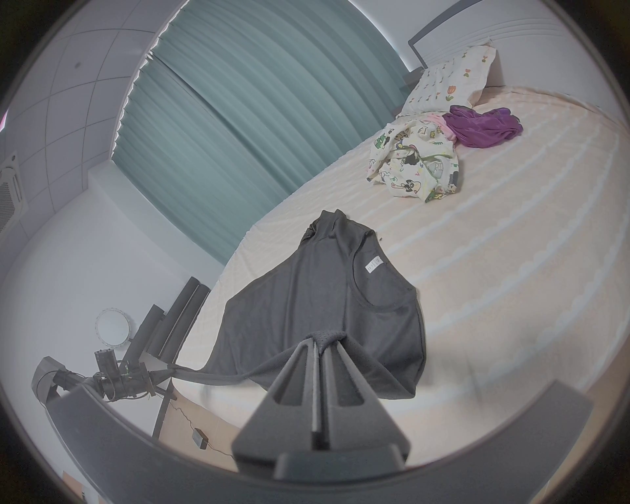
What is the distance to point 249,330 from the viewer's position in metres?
0.410

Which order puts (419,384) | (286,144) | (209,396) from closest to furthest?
(419,384) < (209,396) < (286,144)

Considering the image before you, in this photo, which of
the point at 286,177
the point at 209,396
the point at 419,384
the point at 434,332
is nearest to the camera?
the point at 419,384

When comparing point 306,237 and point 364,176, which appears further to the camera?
point 364,176

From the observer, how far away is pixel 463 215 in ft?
0.733

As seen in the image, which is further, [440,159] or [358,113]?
[358,113]

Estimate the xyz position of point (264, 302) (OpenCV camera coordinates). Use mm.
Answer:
(-140, 140, 455)

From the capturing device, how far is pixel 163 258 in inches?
73.65

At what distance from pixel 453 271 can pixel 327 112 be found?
1.612m

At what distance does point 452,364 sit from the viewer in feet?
0.413

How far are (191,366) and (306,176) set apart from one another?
1694 millimetres

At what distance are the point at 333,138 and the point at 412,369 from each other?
1684 millimetres

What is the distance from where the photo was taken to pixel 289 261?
0.515m

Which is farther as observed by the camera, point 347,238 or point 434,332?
point 347,238

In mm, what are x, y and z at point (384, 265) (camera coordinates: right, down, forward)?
(119, 23, 277)

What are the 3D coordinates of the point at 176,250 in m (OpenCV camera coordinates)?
(-2.010, -0.026, 2.050)

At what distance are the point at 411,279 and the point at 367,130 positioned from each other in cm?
159.3

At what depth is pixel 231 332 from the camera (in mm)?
463

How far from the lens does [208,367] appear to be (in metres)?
0.406

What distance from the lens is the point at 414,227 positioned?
28.7 cm

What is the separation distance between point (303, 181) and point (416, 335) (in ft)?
5.618

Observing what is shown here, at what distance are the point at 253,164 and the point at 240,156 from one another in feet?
0.539

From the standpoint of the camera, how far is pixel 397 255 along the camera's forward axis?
0.276m
